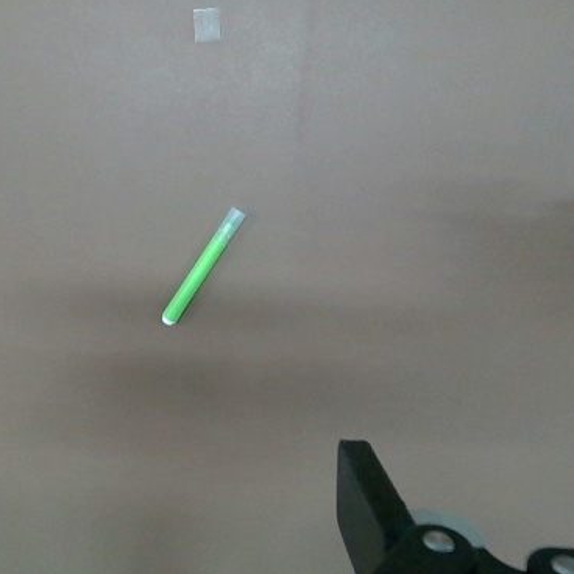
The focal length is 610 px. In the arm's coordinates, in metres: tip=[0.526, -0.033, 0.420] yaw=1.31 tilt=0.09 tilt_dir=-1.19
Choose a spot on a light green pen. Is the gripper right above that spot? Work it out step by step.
Light green pen: pixel (187, 289)
Spot straight below the gripper: (219, 226)
Gap right in the image ~ -0.031 m
Gap up in the image ~ -0.059 m
Image right, in the arm's axes = (cos(yaw), sin(yaw)) = (cos(1.31), sin(1.31)) = (0.258, 0.966)
Image up, in the arm's axes = (-sin(yaw), cos(yaw)) = (-0.966, 0.258)
Move = gap right * image right + gap up * image up = -0.031 * (0.258, 0.966) + (-0.059) * (-0.966, 0.258) = (0.049, -0.045) m
New position = tip + move = (0.526, -0.033) + (0.049, -0.045) = (0.575, -0.078) m
Distance to move = sqrt(0.049**2 + (-0.045)**2) = 0.067 m
Lined up (within 0.02 m)? 0.067 >= 0.02, so no
